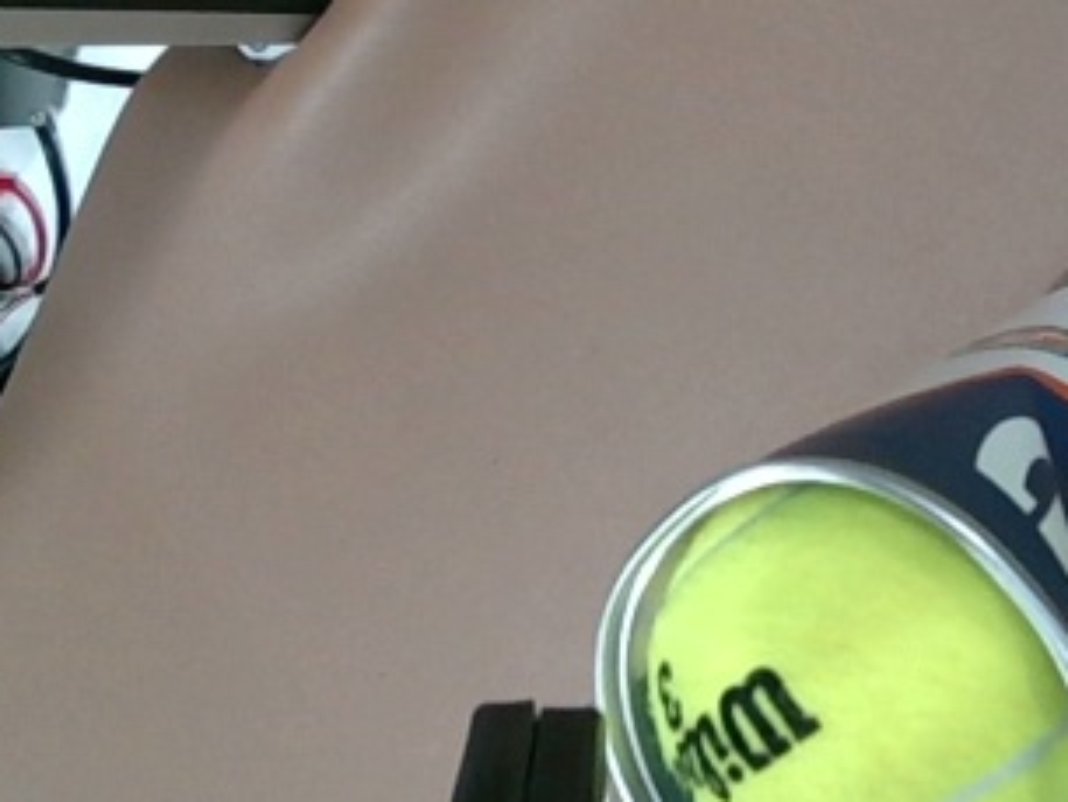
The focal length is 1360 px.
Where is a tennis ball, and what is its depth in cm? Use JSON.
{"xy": [866, 716], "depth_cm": 17.5}
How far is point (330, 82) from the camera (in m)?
0.452
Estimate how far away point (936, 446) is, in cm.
18.7
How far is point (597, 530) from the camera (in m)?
0.439
